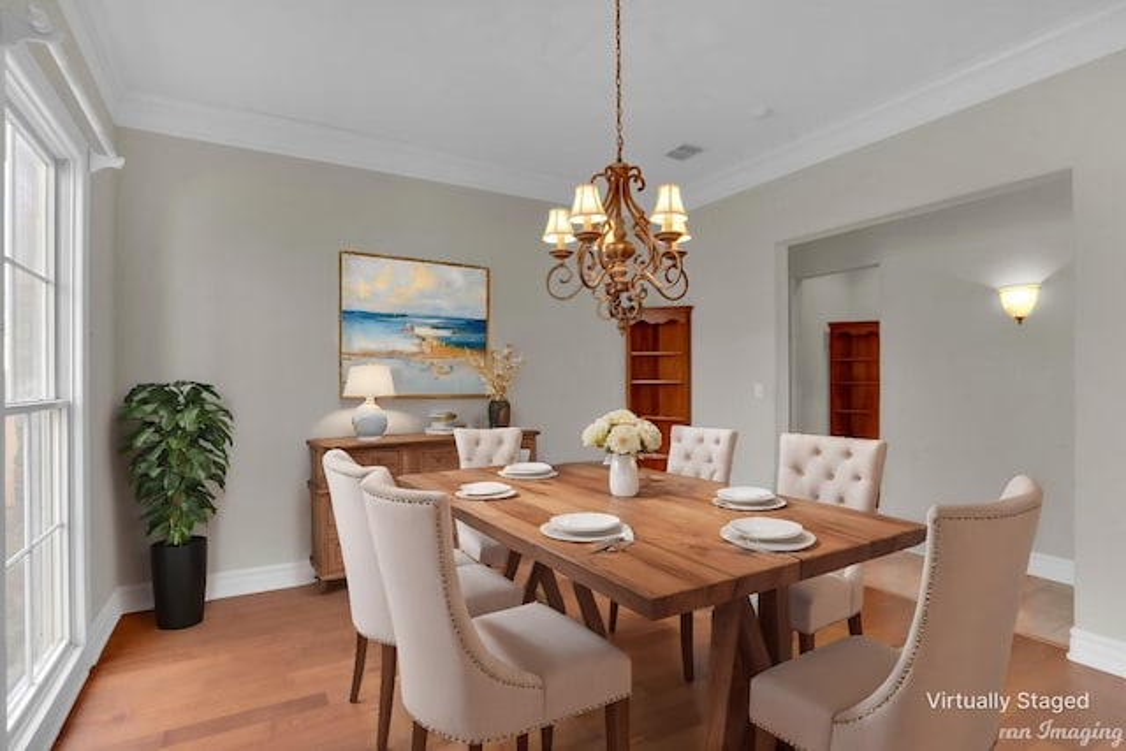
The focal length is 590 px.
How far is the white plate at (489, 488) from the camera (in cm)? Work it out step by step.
Edge pixels: (458, 491), (513, 489)
True span ≈ 22.0 cm
Span in pixels = √((513 - 458)² + (491 - 489)²) = 55 px
Depth = focal length × true span / span in pixels = 590 × 22.0 / 55 = 236.0 cm
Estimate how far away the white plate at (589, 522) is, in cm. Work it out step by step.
Edge pixels: (548, 523), (621, 523)
True span ≈ 21.6 cm
Span in pixels = 621 - 548 = 73 px
Depth = focal length × true span / span in pixels = 590 × 21.6 / 73 = 174.6 cm
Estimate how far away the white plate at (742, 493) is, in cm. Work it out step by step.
Edge pixels: (716, 493), (776, 497)
True span ≈ 21.5 cm
Span in pixels = √((776 - 716)² + (497 - 493)²) = 60 px
Depth = focal length × true span / span in pixels = 590 × 21.5 / 60 = 211.4 cm
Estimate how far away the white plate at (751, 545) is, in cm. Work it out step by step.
Edge pixels: (721, 537), (816, 541)
True span ≈ 25.9 cm
Span in pixels = √((816 - 721)² + (541 - 537)²) = 95 px
Depth = focal length × true span / span in pixels = 590 × 25.9 / 95 = 160.9 cm
